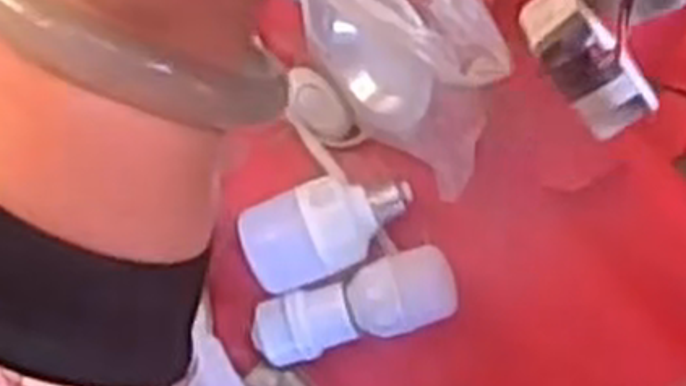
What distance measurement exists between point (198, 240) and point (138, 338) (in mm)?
35

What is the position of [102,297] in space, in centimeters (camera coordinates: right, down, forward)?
(-5.8, 2.5, 31.3)

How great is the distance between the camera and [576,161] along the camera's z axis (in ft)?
2.64

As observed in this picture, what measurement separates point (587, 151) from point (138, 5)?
567 millimetres

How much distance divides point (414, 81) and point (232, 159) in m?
0.14

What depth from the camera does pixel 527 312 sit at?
0.81 meters

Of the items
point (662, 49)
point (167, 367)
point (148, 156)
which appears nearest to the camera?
point (148, 156)

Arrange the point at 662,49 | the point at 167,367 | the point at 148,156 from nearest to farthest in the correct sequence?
the point at 148,156
the point at 167,367
the point at 662,49

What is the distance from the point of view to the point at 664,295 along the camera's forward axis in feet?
2.63

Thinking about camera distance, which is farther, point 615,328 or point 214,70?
point 615,328

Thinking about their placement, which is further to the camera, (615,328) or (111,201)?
(615,328)

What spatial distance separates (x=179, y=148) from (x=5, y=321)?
56mm

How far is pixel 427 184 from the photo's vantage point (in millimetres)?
813

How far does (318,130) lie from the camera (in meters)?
0.82

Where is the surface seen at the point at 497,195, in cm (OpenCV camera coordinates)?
(9.9, 0.1, 80.7)

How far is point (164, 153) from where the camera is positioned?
0.29 m

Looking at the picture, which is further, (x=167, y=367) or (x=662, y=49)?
(x=662, y=49)

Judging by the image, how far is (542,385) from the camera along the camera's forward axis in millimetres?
816

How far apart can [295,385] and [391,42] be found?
0.24 metres

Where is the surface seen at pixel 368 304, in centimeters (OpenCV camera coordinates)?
(1.6, 6.9, 78.7)

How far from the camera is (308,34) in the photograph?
80.1 centimetres

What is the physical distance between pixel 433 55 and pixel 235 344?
235 mm

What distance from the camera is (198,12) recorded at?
27.3cm
